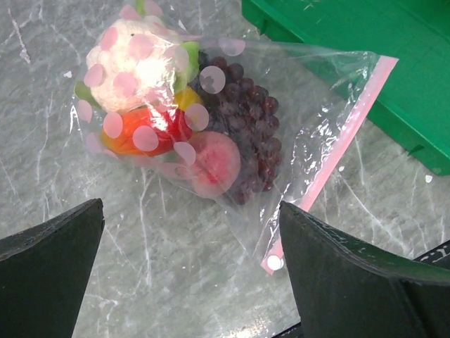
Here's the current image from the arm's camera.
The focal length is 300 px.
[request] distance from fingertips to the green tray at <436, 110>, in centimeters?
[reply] approximately 40.4 centimeters
